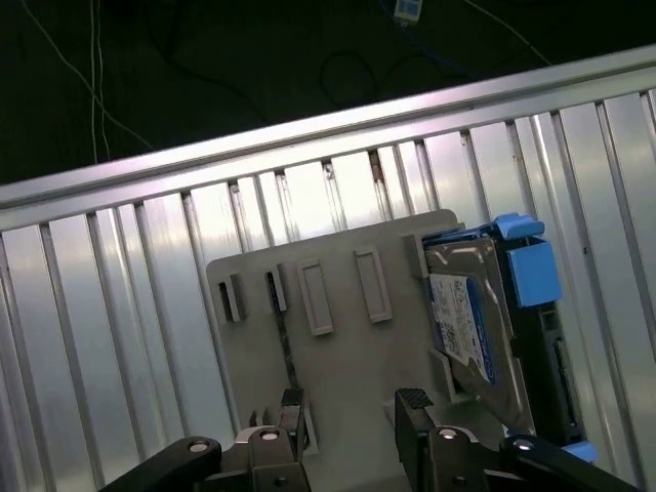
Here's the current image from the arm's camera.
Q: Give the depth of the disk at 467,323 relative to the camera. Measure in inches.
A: ~9.3 in
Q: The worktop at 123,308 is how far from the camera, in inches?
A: ~13.1 in
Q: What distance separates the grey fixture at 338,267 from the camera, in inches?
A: ~12.9 in
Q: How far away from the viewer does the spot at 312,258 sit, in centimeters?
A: ~32.5 cm
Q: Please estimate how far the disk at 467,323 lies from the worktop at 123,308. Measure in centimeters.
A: ~26.7 cm
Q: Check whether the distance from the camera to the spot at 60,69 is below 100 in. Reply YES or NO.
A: YES
